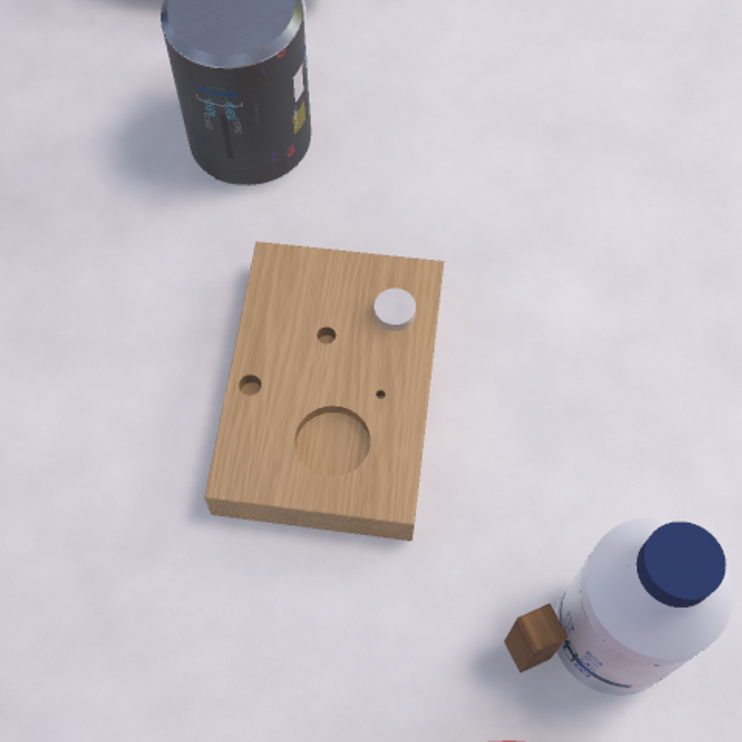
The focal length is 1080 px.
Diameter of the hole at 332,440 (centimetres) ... 3.8
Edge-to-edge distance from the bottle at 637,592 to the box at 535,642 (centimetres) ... 0.5
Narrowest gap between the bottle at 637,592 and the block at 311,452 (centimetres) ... 7.6
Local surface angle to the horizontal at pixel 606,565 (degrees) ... 57
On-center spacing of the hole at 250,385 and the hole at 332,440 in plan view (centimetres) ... 5.3
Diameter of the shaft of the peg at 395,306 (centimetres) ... 2.2
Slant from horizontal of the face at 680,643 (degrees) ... 57
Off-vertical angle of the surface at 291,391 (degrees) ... 90
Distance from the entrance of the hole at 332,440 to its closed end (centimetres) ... 0.8
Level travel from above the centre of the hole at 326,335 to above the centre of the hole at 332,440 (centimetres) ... 5.9
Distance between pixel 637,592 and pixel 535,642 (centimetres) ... 6.6
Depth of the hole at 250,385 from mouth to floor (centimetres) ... 0.9
